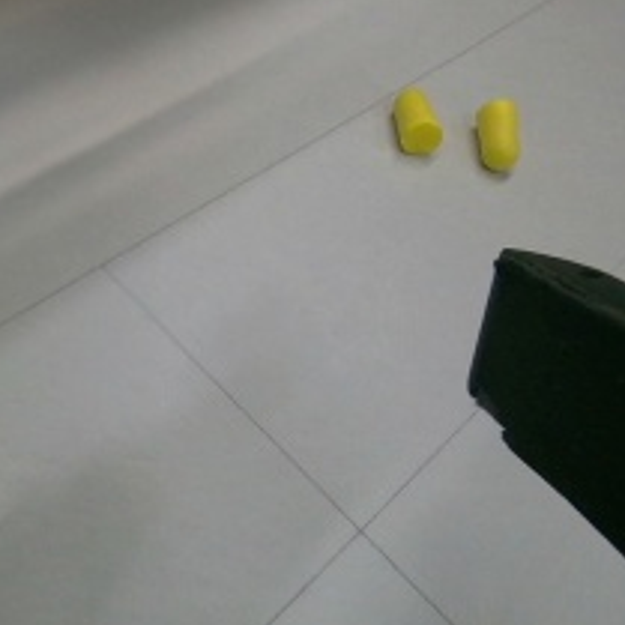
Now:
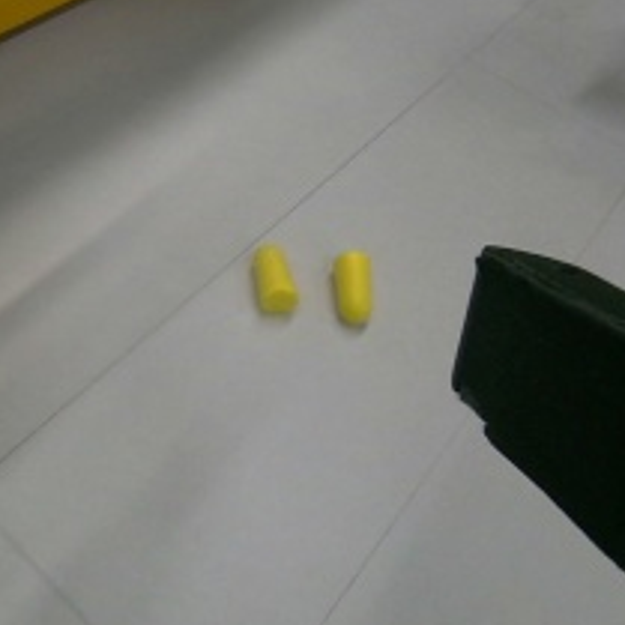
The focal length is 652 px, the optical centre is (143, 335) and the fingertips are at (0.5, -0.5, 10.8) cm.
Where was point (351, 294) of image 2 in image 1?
[497, 138]
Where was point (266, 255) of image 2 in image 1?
[409, 96]
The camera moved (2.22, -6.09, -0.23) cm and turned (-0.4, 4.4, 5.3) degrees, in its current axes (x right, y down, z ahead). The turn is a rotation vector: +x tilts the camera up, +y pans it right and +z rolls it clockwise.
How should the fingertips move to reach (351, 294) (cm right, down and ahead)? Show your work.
In image 1: (497, 138)
Lens distortion: small
Corrected for the turn = (497, 138) rotated by (0.4, -4.4, -5.3) degrees = (417, 112)
Shift in y = 112 - 294 = -182 px
Pixels from centre = 112 - 335 = -223 px
Depth = (focal length · move down - pixels from centre · move ahead) / shift = (652 · (-6.09) - (-223) · (-0.23)) / (-182) = (-3970.68 - 51.29) / (-182) = -4021.97 / (-182) = 22.1 cm
Right of the camera = (x - centre x) · depth / focal length = (351 - 143) · 22.1 / 652 = 7.1 cm
Down from the camera = (y - centre y) · depth / focal length = (294 - 335) · 22.1 / 652 = -1.4 cm
Offset = (right, down, depth) - fingertips = (7.1, -1.4, 22.1) - (0.5, -0.5, 10.8) = (6.6, -0.9, 11.3) cm
Between the fingers? no
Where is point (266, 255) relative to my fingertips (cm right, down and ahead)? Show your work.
In image 1: (409, 96)
Lens distortion: small
Corrected for the turn = (409, 96) rotated by (0.4, -4.4, -5.3) degrees = (330, 76)
Shift in y = 76 - 255 = -179 px
Pixels from centre = 76 - 335 = -259 px
Depth = (focal length · move down - pixels from centre · move ahead) / shift = (652 · (-6.09) - (-259) · (-0.23)) / (-179) = (-3970.68 - 59.57) / (-179) = -4030.25 / (-179) = 22.5 cm
Right of the camera = (x - centre x) · depth / focal length = (266 - 143) · 22.5 / 652 = 4.2 cm
Down from the camera = (y - centre y) · depth / focal length = (255 - 335) · 22.5 / 652 = -2.8 cm
Offset = (right, down, depth) - fingertips = (4.2, -2.8, 22.5) - (0.5, -0.5, 10.8) = (3.7, -2.3, 11.7) cm
Between the fingers? no
